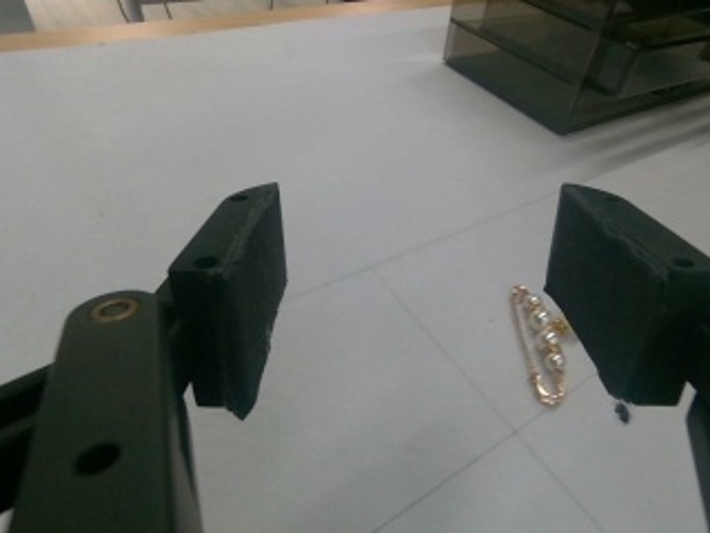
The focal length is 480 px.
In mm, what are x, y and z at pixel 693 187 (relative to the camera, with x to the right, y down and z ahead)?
(211, -49, 284)

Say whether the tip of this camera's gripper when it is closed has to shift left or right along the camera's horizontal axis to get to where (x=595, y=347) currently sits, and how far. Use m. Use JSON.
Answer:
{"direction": "right", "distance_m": 0.037}

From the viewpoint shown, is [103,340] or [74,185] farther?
[74,185]

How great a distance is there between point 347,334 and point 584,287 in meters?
0.107

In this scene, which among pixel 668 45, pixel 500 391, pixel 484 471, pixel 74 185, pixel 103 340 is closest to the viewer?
pixel 103 340

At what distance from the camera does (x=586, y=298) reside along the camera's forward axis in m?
0.099

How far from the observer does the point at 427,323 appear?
197 millimetres

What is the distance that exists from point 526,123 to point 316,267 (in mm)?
207

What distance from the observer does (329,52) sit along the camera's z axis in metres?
0.398

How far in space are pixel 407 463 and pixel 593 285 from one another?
0.294 ft

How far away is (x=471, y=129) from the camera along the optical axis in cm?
31.9

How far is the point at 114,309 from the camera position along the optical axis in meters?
0.078

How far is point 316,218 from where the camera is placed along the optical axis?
0.240 m

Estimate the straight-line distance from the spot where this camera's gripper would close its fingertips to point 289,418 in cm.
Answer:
8.6

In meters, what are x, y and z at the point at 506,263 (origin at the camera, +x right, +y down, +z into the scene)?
(0.073, -0.002, 0.225)

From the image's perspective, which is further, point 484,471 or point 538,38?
point 538,38

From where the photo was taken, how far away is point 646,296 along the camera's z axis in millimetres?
79

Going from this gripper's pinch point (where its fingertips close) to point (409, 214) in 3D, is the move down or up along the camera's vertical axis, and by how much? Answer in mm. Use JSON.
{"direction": "up", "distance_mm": 22}

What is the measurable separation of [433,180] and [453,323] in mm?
103

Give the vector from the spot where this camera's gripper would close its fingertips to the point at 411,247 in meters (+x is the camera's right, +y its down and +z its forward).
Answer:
(0.015, -0.004, 0.122)

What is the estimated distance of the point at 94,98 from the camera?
1.018 feet

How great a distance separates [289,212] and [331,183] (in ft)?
0.111

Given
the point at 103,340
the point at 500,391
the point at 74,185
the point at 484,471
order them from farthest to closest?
the point at 74,185
the point at 500,391
the point at 484,471
the point at 103,340

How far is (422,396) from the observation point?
0.566 ft

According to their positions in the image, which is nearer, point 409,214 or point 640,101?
point 409,214

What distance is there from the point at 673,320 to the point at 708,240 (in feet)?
0.726

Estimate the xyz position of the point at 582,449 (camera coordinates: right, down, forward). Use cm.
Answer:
(7.9, 6.3, 16.0)
